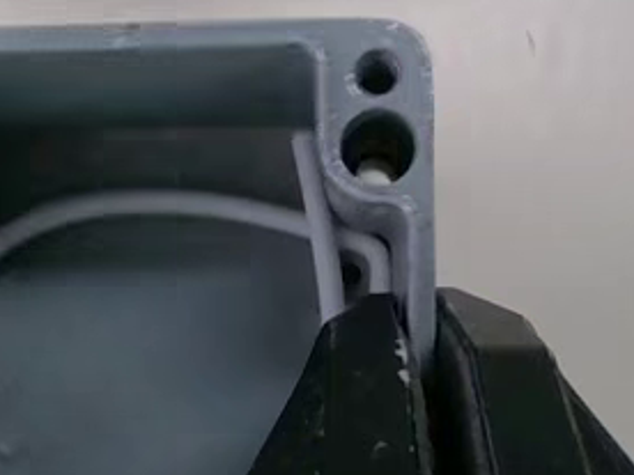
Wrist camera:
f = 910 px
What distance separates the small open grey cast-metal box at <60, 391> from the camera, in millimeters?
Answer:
I'd estimate 118 mm.
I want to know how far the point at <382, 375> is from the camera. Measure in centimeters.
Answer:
7.5 cm, roughly.
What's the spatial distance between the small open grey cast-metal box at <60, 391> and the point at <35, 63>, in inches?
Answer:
Just about 1.9 in.
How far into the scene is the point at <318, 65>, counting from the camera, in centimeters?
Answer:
The point at <318, 65> sits about 8.4 cm away.
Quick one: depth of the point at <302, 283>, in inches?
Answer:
Roughly 4.6 in from the viewpoint.
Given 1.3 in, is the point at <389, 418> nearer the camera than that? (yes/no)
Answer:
no
